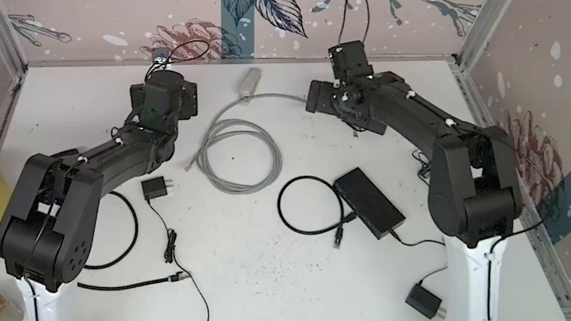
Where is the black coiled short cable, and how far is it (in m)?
(338, 229), 0.930 m
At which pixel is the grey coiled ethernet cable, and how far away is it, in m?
(214, 128), 1.083 m
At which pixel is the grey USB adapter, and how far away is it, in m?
(250, 83), 1.149 m
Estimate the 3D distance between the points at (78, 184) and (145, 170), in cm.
18.9
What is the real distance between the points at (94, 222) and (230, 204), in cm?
46.0
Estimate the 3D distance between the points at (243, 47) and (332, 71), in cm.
40.8
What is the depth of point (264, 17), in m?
1.19
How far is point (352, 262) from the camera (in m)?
0.90
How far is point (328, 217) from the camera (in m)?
0.95
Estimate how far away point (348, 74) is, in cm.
82.6
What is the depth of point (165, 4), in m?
1.15
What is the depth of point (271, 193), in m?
0.99
